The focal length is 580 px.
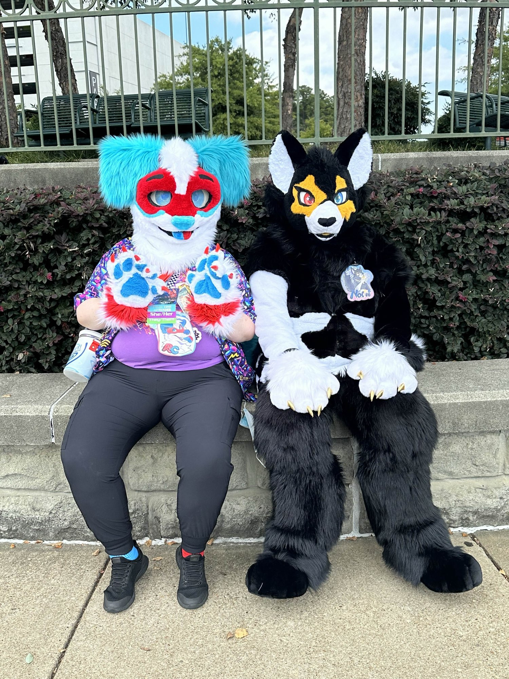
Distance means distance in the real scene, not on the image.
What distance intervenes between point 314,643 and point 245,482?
2.79 ft

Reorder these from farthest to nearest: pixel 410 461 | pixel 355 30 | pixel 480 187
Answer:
pixel 355 30 → pixel 480 187 → pixel 410 461

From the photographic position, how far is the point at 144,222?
8.11 ft

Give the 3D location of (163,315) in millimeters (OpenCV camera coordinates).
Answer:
(-388, -101, 2498)

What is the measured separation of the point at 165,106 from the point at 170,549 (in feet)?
19.2

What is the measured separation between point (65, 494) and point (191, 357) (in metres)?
1.00

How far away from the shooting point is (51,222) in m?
3.16

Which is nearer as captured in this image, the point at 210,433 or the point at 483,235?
the point at 210,433

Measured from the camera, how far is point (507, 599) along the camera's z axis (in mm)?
2307

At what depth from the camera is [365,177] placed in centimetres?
275

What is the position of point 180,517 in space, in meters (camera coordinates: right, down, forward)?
(-0.29, 0.70, 2.28)

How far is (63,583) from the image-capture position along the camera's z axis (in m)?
2.51

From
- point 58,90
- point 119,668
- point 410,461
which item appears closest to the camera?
point 119,668

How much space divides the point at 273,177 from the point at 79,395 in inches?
53.6

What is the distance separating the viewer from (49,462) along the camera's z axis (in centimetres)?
283

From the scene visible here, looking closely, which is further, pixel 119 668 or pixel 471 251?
pixel 471 251

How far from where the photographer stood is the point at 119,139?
252 centimetres

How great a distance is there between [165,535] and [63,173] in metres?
2.67

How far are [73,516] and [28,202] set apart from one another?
1.67 m

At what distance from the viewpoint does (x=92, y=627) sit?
2.22 metres

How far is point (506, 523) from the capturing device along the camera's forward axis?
9.43 feet

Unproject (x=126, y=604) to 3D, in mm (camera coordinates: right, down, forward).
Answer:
(-506, 1050, 2318)
